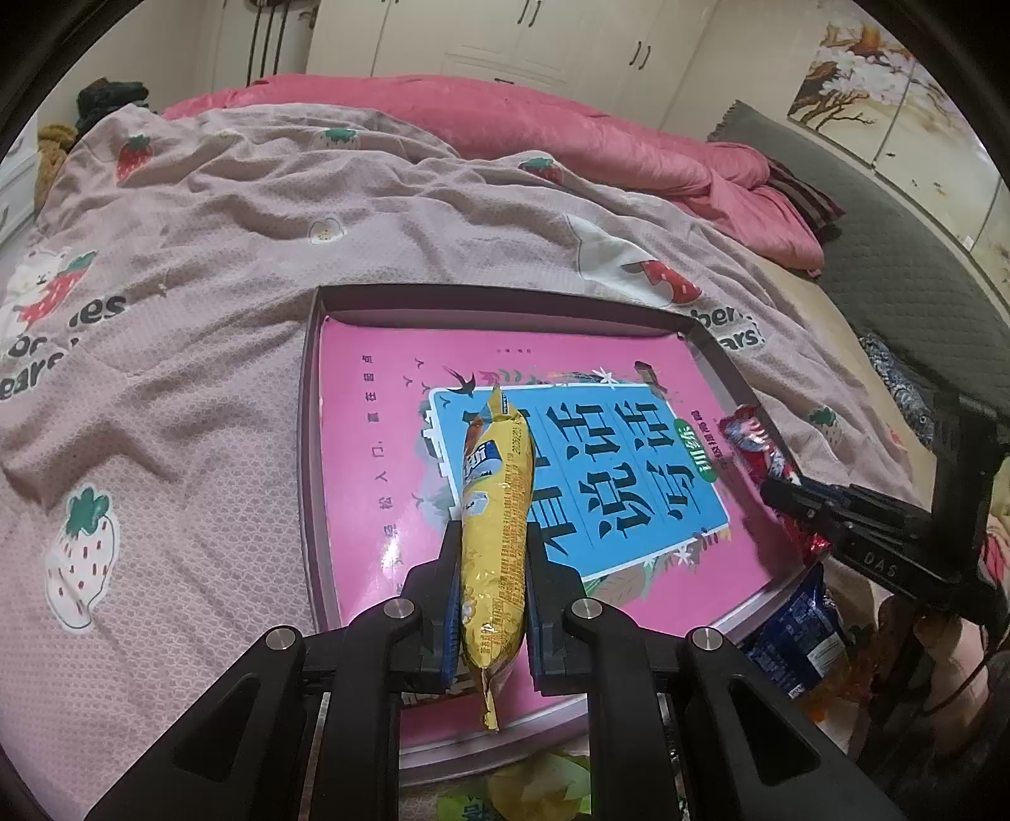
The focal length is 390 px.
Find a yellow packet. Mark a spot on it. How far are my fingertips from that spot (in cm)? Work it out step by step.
Where the fingertips would meet: at (496, 534), depth ≈ 13.1 cm
Yellow packet: at (499, 446), depth ≈ 12.7 cm
Ahead = object depth − fingertip depth = 12.7 − 13.1 = -0.4 cm
Right of the fingertips ≈ 0.1 cm
Down from the fingertips ≈ -3.0 cm
Distance = √(ahead² + right² + down²) = √((-0.4)² + 0.1² + (-3.0)²) = 3.0 cm
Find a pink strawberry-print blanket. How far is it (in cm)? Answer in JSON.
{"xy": [489, 120], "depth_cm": 45.7}
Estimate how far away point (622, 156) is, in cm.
58.4
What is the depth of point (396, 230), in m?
0.278
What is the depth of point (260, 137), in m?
0.283
